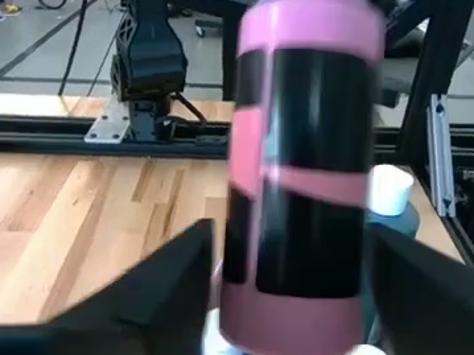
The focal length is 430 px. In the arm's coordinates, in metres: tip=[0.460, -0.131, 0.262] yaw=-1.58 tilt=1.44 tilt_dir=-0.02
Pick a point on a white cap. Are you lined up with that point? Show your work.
White cap: at (392, 181)
Spot straight below the gripper: (290, 238)
Error right in the image: about 0.085 m
Error up in the image: about 0.147 m
Image right, in the arm's axes = (cos(yaw), sin(yaw)) = (cos(-1.58), sin(-1.58)) = (-0.009, -1.000)
Image up, in the arm's axes = (-sin(yaw), cos(yaw)) = (1.000, -0.009)
Move = error right * image right + error up * image up = 0.085 * (-0.009, -1.000) + 0.147 * (1.000, -0.009) = (0.146, -0.086) m
Target = tip + move = (0.460, -0.131) + (0.146, -0.086) = (0.606, -0.217) m
Length of the move = sqrt(0.146^2 + (-0.086)^2) = 0.169 m
Lined up (within 0.02 m)? 0.169 >= 0.02, so no
